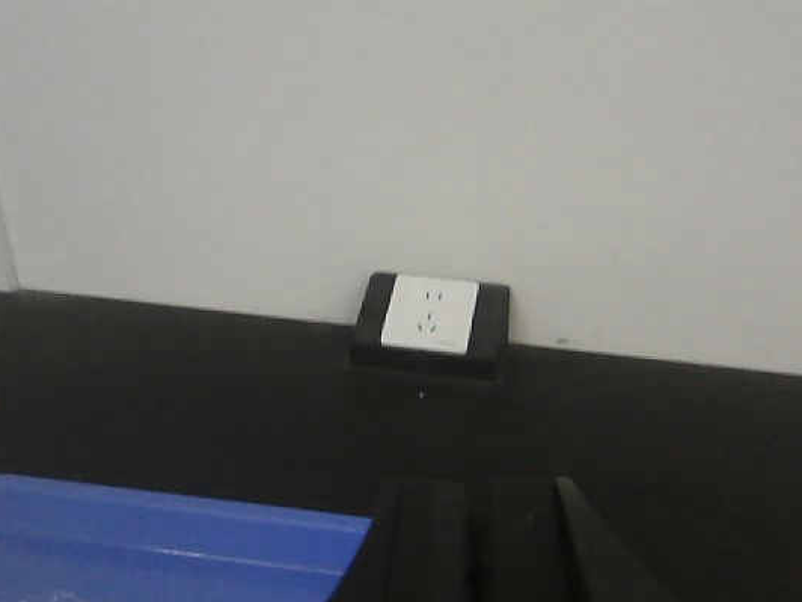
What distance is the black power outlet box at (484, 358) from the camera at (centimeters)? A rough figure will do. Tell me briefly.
Depth: 73 cm.
